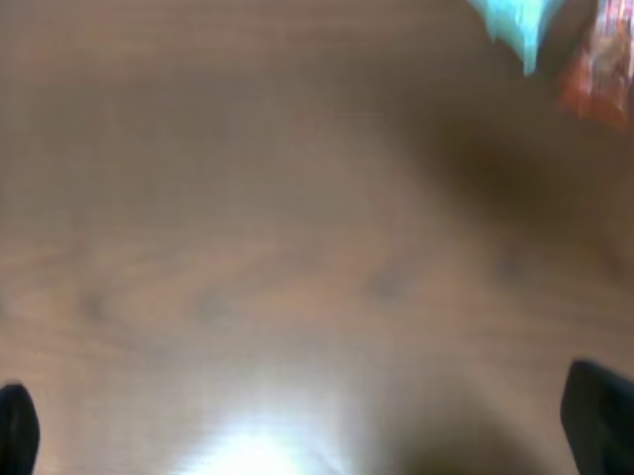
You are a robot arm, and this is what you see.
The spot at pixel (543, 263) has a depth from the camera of 0.389 metres.
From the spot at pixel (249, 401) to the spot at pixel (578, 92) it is 0.346 metres.
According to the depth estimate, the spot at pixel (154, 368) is 0.403 metres from the camera.
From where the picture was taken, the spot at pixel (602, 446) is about 0.084 metres away.
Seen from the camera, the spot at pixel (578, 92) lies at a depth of 0.411 metres.
